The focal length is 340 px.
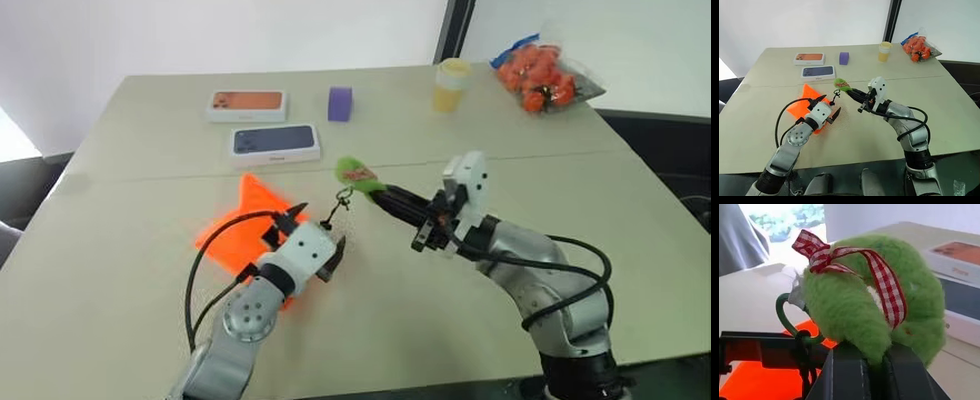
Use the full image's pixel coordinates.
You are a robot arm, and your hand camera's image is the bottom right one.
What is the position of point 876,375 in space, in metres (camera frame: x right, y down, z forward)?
(0.007, 0.018, 0.083)

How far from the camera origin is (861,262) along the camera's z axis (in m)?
0.105

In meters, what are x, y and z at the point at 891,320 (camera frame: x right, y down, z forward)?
(0.011, 0.005, 0.094)

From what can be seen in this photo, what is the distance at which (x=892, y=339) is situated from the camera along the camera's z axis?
0.097 m

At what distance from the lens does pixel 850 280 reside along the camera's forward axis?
9.8 centimetres

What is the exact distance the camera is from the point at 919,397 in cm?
6.7

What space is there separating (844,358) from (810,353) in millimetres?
101

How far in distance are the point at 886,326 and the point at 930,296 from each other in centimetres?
2.7

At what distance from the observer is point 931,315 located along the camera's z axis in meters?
0.109

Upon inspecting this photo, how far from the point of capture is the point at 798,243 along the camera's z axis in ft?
0.354

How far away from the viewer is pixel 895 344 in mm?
89

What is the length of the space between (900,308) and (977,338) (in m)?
0.291

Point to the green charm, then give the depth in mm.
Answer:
(869, 298), 94 mm

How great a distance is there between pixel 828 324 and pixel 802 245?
0.096 ft

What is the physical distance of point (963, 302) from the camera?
39.6cm
